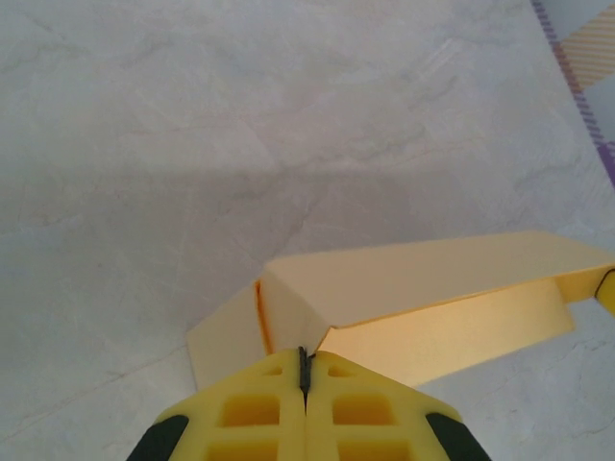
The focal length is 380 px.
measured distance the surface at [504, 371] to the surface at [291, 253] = 0.194 m
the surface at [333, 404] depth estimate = 0.067 m
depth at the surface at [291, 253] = 0.233 m
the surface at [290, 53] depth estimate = 0.286 m
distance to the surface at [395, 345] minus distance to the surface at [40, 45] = -0.064 m
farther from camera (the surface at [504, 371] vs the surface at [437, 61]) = The surface at [437, 61]
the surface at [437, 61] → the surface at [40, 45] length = 0.334 m
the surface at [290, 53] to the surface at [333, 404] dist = 0.275 m
